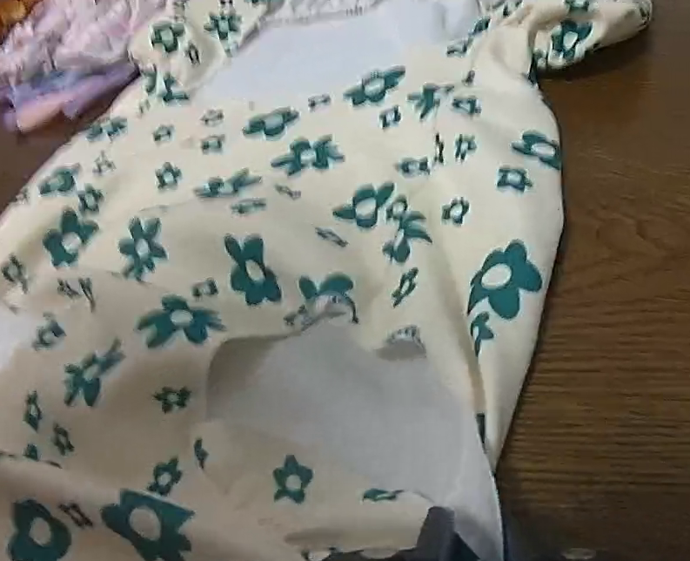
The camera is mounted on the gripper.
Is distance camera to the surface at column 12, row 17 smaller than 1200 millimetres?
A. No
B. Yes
B. Yes
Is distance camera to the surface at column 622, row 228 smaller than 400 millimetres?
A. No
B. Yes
B. Yes
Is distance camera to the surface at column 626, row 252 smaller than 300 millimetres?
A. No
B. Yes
B. Yes
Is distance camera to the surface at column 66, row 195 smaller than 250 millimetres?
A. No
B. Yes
A. No
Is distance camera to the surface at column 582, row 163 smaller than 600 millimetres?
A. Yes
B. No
A. Yes
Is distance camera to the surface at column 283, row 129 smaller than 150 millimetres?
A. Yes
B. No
B. No
